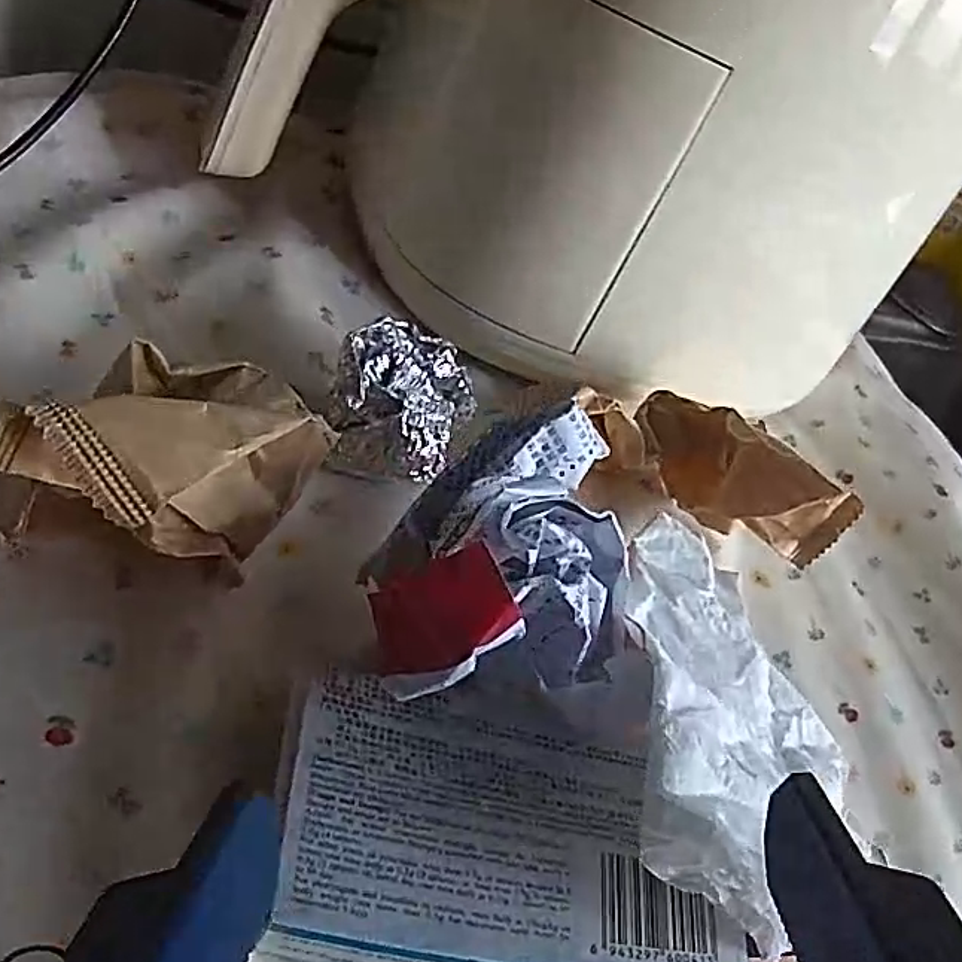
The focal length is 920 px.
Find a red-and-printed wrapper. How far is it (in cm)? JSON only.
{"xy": [471, 590], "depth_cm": 16.5}
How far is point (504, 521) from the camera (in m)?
0.175
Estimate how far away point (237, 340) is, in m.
0.268
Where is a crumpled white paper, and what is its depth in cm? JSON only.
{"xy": [711, 709], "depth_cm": 18.7}
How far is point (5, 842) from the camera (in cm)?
15.7
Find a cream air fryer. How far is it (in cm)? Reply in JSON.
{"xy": [725, 51], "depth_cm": 22.0}
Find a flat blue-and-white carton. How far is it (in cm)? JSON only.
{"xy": [471, 824], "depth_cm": 17.8}
